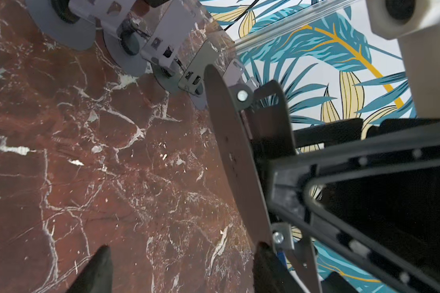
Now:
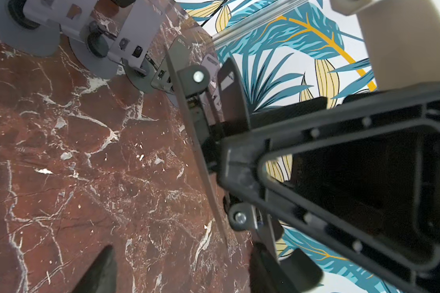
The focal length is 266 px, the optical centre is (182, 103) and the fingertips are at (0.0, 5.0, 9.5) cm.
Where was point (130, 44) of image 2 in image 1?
[161, 44]
